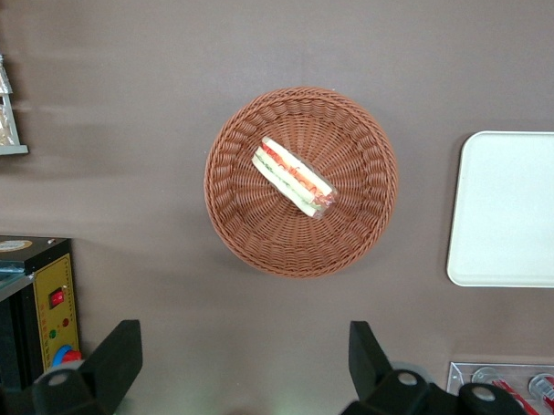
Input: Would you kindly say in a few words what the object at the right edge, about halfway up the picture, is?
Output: A white rectangular tray
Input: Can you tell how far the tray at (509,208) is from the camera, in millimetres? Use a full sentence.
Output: Measured from the camera, the tray at (509,208) is 595mm away.
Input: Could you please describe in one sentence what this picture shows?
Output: A wrapped sandwich sits in a round brown wicker basket on a grey surface, with a white tray to the right, a black and yellow machine at the lower left, some cans at the lower right and dark gripper fingers at the bottom.
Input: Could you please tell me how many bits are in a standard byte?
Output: A standard byte has eight bits.
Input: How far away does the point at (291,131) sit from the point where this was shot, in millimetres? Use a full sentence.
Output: Relative to the camera, the point at (291,131) sits at a depth of 560mm.
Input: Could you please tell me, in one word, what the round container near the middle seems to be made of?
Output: Wicker
